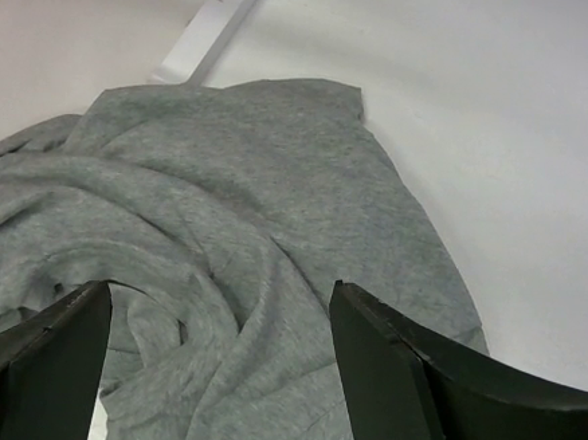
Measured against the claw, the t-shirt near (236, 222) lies right.
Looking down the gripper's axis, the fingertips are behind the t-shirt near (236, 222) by 6in.
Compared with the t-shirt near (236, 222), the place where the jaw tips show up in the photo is lower.
